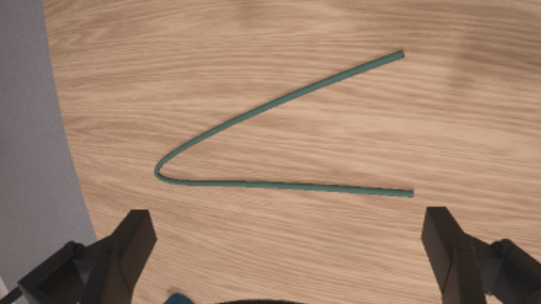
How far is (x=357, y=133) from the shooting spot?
20.6cm

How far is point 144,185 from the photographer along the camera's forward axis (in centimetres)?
30.9

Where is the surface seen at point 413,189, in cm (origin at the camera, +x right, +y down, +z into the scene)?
(8.0, 2.1, 20.1)

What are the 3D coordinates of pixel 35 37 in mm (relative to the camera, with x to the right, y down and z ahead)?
(-1181, -585, 1609)

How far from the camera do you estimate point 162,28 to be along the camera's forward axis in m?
0.24

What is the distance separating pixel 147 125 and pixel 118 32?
74 millimetres

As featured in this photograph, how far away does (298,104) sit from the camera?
8.51 inches

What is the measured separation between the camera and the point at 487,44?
15.6 cm

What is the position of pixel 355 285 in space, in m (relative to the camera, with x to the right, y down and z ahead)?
(0.058, 0.092, 0.245)

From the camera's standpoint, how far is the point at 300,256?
0.26m

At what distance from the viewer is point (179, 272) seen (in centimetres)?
33.4

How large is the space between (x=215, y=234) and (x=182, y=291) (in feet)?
0.33

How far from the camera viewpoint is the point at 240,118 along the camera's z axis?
0.765 feet

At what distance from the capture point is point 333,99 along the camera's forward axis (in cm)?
20.5
